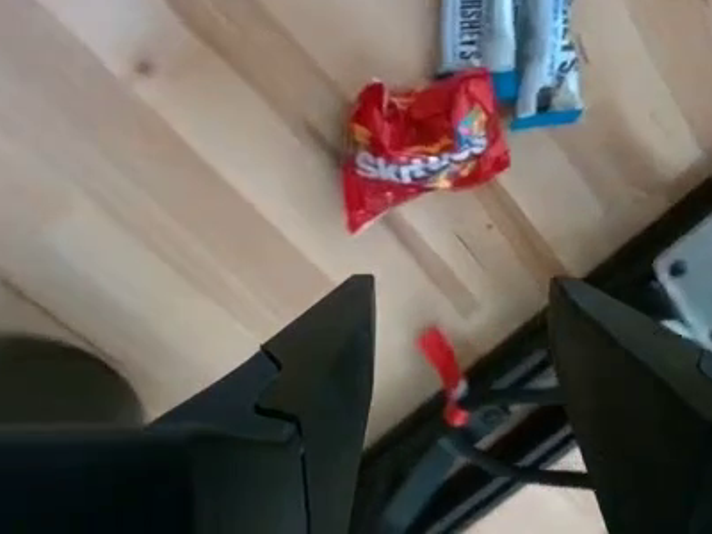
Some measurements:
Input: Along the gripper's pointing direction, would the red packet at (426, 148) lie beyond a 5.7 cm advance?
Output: Yes
